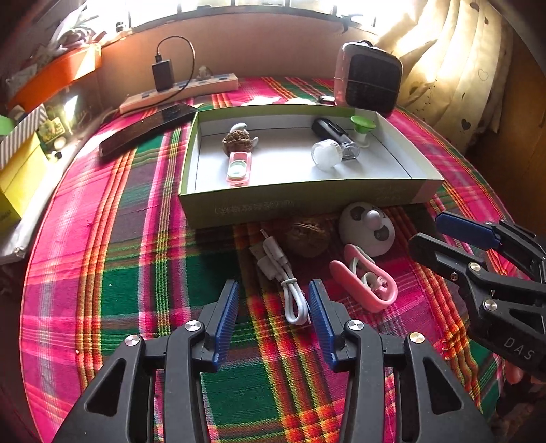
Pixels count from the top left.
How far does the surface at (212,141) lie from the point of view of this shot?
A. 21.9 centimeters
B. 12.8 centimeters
A
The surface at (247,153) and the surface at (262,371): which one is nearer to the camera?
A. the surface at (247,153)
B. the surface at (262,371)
B
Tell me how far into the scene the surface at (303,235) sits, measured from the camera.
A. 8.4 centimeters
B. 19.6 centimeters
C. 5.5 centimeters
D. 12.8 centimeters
D
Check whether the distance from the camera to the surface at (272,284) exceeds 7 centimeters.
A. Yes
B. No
A
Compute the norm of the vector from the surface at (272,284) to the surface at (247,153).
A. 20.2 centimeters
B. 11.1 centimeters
B
